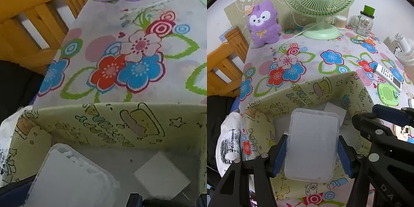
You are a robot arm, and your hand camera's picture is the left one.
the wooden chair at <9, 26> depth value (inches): 26.8
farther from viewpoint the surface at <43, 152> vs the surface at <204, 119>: surface at <43, 152>
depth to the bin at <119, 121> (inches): 7.4
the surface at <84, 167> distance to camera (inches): 5.3
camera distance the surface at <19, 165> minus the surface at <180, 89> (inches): -2.6
